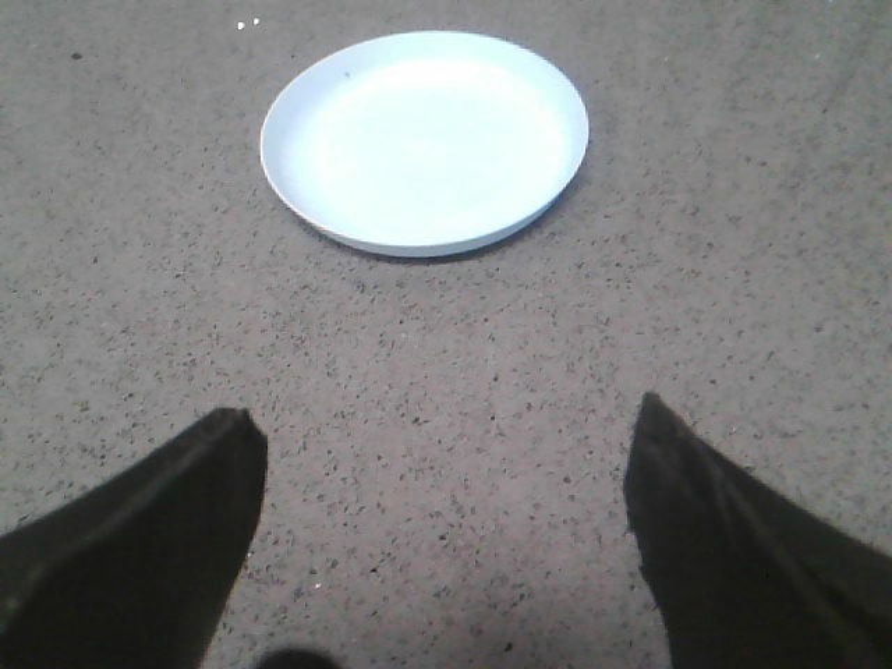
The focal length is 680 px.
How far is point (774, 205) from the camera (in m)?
0.359
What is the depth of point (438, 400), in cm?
30.1
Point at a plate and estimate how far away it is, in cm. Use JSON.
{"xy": [420, 145], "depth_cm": 40.4}
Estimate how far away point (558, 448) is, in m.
0.285
